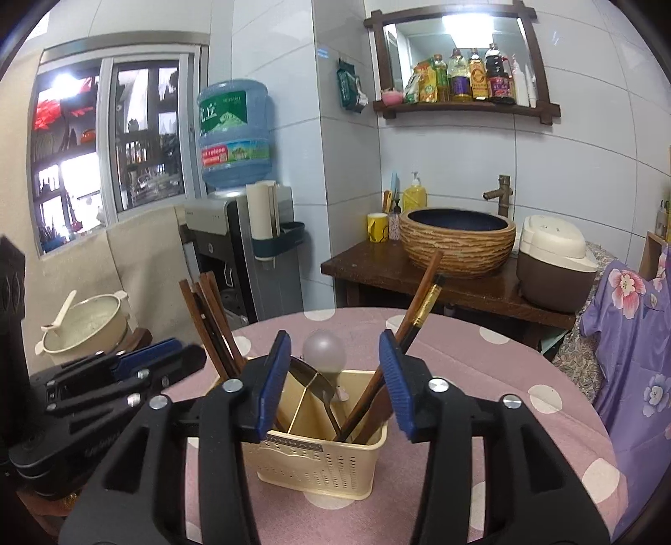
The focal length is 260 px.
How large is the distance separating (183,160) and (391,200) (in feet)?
2.96

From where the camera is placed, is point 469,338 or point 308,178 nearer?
point 469,338

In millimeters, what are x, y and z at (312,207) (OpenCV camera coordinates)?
(-76, -225, 885)

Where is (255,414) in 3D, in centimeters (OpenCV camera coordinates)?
(-2.5, 4.5, 6.9)

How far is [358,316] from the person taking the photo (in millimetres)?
552

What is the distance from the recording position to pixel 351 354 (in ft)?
1.45

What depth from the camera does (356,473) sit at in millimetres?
162

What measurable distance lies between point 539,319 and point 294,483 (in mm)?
628

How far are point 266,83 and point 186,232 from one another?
2.216 ft

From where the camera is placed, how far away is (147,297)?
81.6 cm

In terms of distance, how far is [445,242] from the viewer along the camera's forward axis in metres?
0.62

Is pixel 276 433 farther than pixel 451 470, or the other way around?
pixel 276 433

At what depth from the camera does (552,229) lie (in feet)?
1.43

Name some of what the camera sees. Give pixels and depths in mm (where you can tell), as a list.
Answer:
- cream utensil basket (318, 465): 164 mm
- wooden-handled spoon (323, 352)

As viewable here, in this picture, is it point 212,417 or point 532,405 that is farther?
point 532,405

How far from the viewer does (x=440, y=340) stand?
0.45 meters

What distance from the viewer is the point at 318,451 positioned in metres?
0.15

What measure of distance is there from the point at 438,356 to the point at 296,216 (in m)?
0.72
